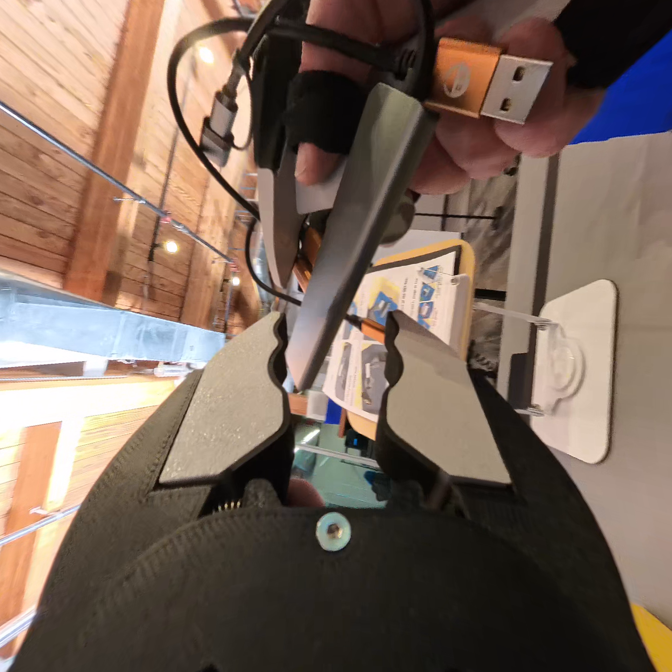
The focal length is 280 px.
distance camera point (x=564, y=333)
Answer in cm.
41.7
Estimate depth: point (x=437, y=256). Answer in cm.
44.6
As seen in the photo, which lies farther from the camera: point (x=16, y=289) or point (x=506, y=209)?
point (x=506, y=209)
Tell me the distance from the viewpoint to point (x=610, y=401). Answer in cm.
32.0
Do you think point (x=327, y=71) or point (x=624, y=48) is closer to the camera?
point (x=624, y=48)
